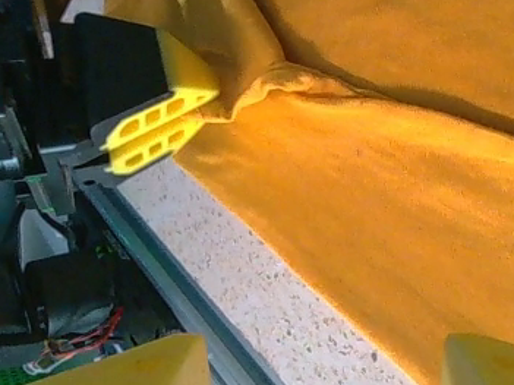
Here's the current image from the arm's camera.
What's the distance from my viewpoint to the cloth at (483, 16)? Measure in millimeters. Reply in plain English. Along the camera's viewing axis, the cloth at (483, 16) is 187 mm out.
Should you shift left or right to be lined up with the cloth at (483, 16)? Reply in plain English. Horizontally, the cloth at (483, 16) is offset from the gripper to the right.
Give the up/down error between the gripper's forward axis and the cloth at (483, 16), measured in the wrist camera view. Measure in millimeters. Reply in plain English. The up/down offset of the cloth at (483, 16) from the tool axis, in the gripper frame, is 28 mm up.
